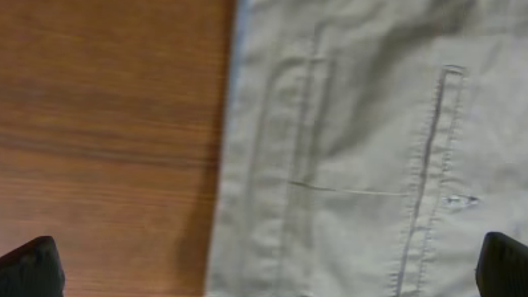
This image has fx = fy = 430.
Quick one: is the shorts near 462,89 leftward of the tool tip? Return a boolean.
false

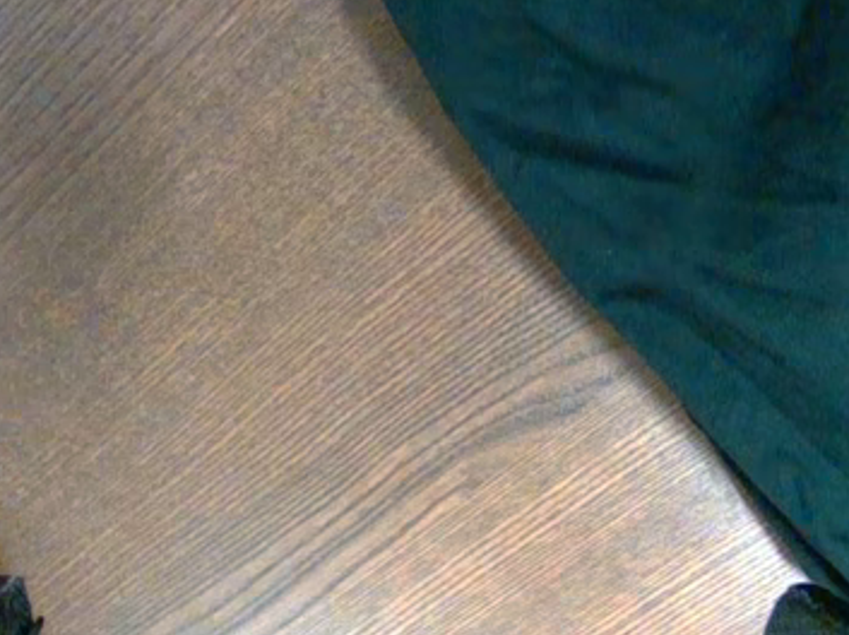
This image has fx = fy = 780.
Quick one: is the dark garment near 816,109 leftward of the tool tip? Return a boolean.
false

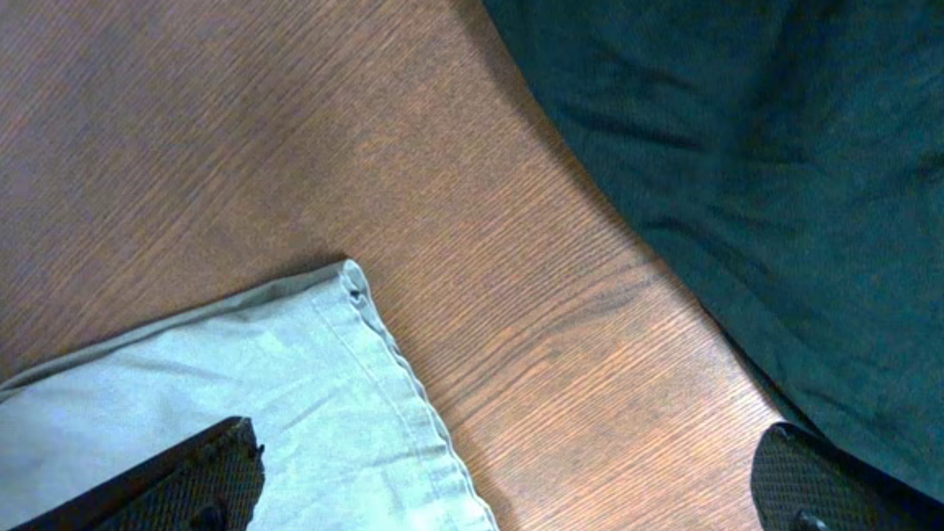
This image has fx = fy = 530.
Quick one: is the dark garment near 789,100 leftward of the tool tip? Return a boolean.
false

